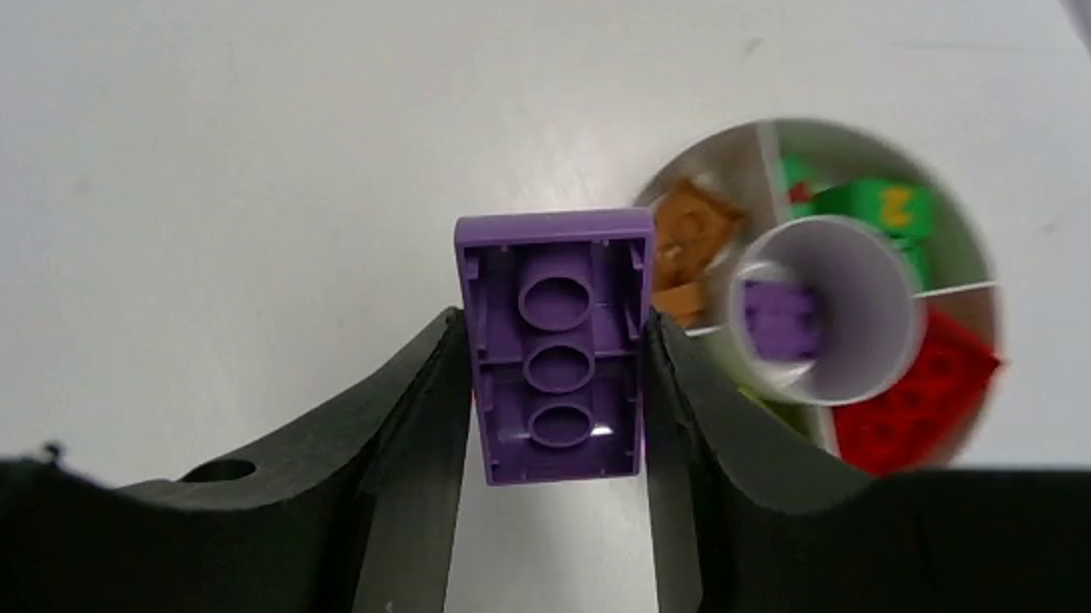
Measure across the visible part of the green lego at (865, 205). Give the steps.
True size ≈ 4.3 cm
Edges: (814, 198), (932, 215)
Apparent size = √((932 − 814)² + (215 − 198)²) = 119 px
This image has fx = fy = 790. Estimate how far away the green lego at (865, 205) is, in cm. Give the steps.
Depth = focal length × true size ÷ apparent size = 790 × 4.3 ÷ 119 = 28.5 cm
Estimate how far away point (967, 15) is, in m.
0.398
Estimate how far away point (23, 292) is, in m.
0.352
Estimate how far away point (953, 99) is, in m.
0.391
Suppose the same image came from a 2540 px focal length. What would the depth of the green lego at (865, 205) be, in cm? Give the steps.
Depth = focal length × true size ÷ apparent size = 2540 × 4.3 ÷ 119 = 91.8 cm
